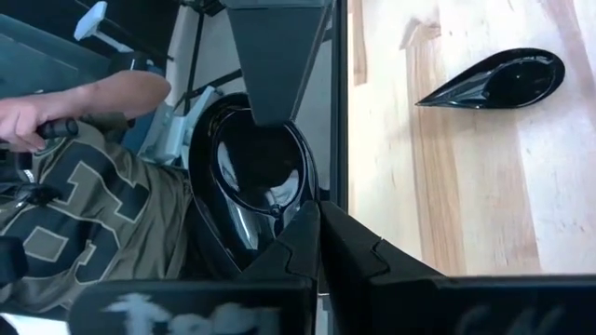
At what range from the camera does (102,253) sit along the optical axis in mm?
588

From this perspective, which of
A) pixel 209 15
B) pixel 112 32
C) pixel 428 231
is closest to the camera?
pixel 428 231

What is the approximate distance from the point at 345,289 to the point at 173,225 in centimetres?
66.3

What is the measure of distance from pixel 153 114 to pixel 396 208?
1.414 metres

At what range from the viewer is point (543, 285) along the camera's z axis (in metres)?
0.035

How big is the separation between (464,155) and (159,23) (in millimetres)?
2600

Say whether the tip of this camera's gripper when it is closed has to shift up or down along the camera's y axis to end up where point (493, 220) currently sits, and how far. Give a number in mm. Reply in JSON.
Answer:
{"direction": "down", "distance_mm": 21}

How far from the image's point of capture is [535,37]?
23.0 cm

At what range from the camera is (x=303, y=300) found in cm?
3.4

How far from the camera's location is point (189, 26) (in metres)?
2.378

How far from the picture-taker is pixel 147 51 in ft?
7.221

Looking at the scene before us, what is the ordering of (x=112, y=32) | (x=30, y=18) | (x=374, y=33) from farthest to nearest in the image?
1. (x=30, y=18)
2. (x=112, y=32)
3. (x=374, y=33)

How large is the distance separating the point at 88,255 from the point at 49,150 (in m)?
0.226

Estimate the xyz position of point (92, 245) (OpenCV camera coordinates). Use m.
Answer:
(-0.398, 0.155, 0.587)

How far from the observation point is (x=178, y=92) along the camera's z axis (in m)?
2.230

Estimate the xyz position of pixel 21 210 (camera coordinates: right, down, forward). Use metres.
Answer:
(-0.504, 0.083, 0.551)

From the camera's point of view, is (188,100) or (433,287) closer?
(433,287)

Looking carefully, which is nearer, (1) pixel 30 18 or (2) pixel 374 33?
(2) pixel 374 33

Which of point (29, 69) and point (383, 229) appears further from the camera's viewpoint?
point (29, 69)

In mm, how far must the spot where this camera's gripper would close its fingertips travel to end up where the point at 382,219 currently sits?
172

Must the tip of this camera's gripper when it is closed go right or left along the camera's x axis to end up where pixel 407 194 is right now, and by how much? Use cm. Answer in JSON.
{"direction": "right", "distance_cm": 8.3}

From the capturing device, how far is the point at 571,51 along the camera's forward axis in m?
0.214

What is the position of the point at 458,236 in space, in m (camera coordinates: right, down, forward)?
(0.121, 0.053, 0.227)

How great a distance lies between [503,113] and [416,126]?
0.065m

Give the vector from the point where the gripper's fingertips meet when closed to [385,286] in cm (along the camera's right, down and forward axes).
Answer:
(0.6, 0.4, -5.3)

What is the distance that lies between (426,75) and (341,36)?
11.9 cm

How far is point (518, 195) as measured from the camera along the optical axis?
211 millimetres
